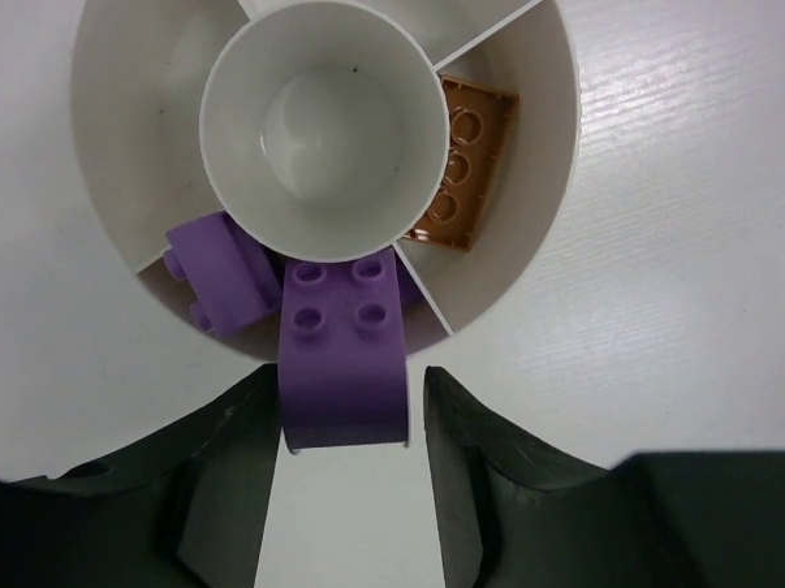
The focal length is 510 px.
In standard image coordinates, where y grows downward, which of the purple brick @ [343, 351] or the orange brick @ [470, 163] has the larger y value?
1: the orange brick
2: the purple brick
2
If a horizontal line swept up the image from its bottom edge, which would it touch first, the purple brick @ [343, 351] or the orange brick @ [470, 163]?
1: the orange brick
2: the purple brick
2
Is `depth(the purple brick @ [343, 351]) - depth(the orange brick @ [470, 163])` positive or negative?
1: negative
2: positive
1
Scanning the image column by column from right to left, which do you reach first, the orange brick @ [470, 163] or the purple brick @ [343, 351]?
1: the purple brick
2: the orange brick
2
In a camera coordinate system whose z axis points into the scene, would the purple brick @ [343, 351] sit at a lower z than the orange brick @ [470, 163]?
1: no
2: yes
2
Suppose the purple brick @ [343, 351] leans over sideways onto the orange brick @ [470, 163]. Which side of the purple brick @ [343, 351] should be propped, left or right, camera's view?
1: left
2: right
2
